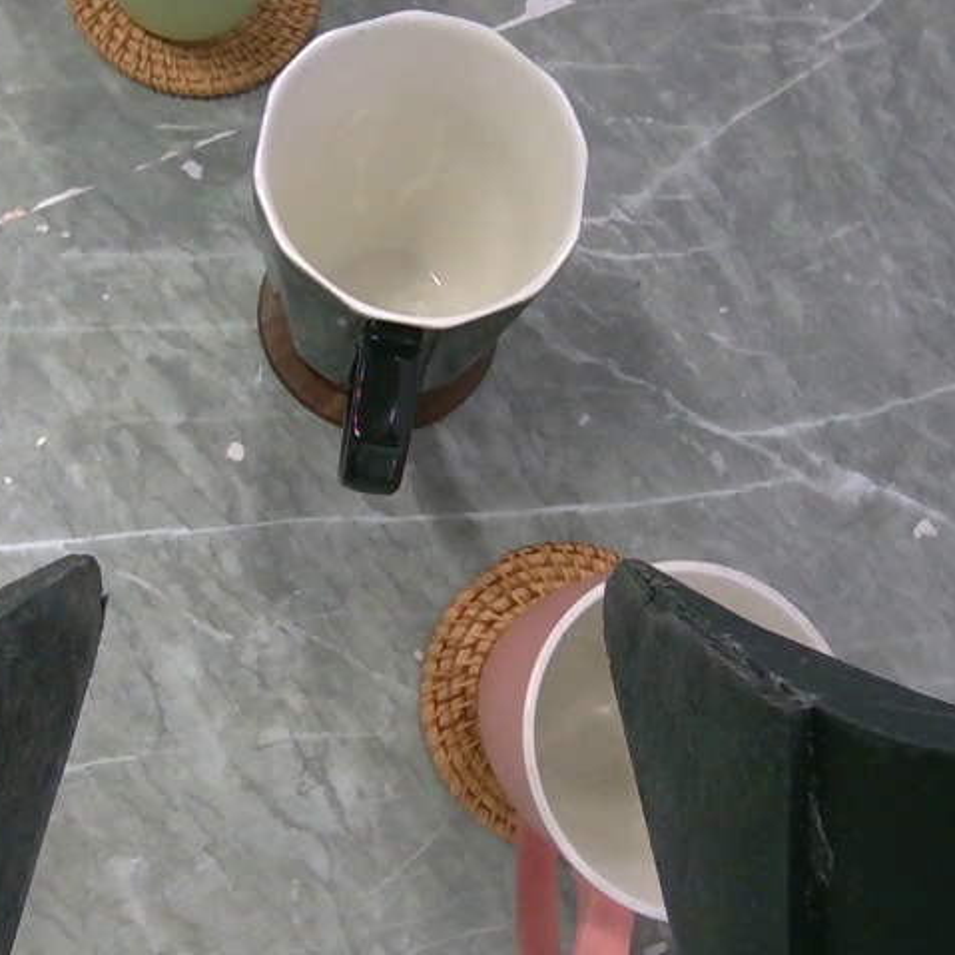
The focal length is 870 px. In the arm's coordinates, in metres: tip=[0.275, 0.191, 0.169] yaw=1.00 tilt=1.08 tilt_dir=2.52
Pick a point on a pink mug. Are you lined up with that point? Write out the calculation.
Pink mug: at (571, 780)
Going straight down, the gripper lands at: (326, 621)
Gap right in the picture ≈ 0.087 m
Gap up in the picture ≈ -0.054 m
Picture right, in the arm's axes = (cos(yaw), sin(yaw)) = (cos(1.00), sin(1.00)) = (0.540, 0.841)
Picture up, in the arm's axes = (-sin(yaw), cos(yaw)) = (-0.841, 0.540)
Move = gap right * picture right + gap up * picture up = 0.087 * (0.540, 0.841) + (-0.054) * (-0.841, 0.540) = (0.092, 0.044) m
New position = tip + move = (0.275, 0.191) + (0.092, 0.044) = (0.367, 0.235) m
Length of the move = sqrt(0.092^2 + 0.044^2) = 0.102 m
Lined up (within 0.02 m)? 0.102 >= 0.02, so no
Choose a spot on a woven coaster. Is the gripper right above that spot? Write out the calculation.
Woven coaster: at (541, 567)
Going straight down, the gripper lands at: (326, 621)
Gap right in the picture ≈ 0.077 m
Gap up in the picture ≈ 0.020 m
Picture right, in the arm's axes = (cos(yaw), sin(yaw)) = (cos(1.00), sin(1.00)) = (0.540, 0.841)
Picture up, in the arm's axes = (-sin(yaw), cos(yaw)) = (-0.841, 0.540)
Move = gap right * picture right + gap up * picture up = 0.077 * (0.540, 0.841) + 0.020 * (-0.841, 0.540) = (0.025, 0.076) m
New position = tip + move = (0.275, 0.191) + (0.025, 0.076) = (0.300, 0.267) m
Length of the move = sqrt(0.025^2 + 0.076^2) = 0.080 m
Lined up (within 0.02 m)? 0.080 >= 0.02, so no
